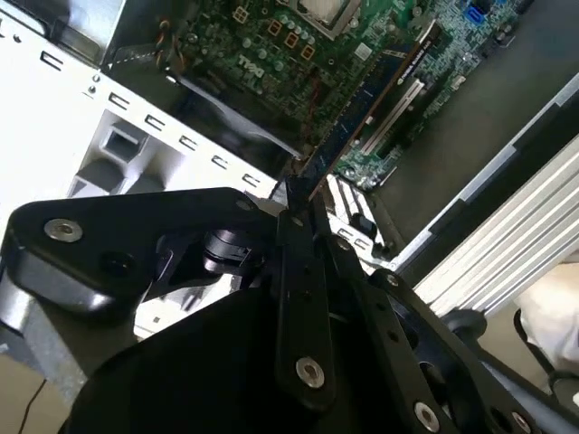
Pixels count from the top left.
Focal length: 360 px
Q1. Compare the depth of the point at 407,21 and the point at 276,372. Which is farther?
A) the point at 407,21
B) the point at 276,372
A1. A

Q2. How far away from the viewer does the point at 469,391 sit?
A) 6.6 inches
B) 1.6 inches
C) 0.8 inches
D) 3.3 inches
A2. D

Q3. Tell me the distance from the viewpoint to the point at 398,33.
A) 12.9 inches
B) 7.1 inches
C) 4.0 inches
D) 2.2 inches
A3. A

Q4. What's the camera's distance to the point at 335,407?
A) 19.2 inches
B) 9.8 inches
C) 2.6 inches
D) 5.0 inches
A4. C

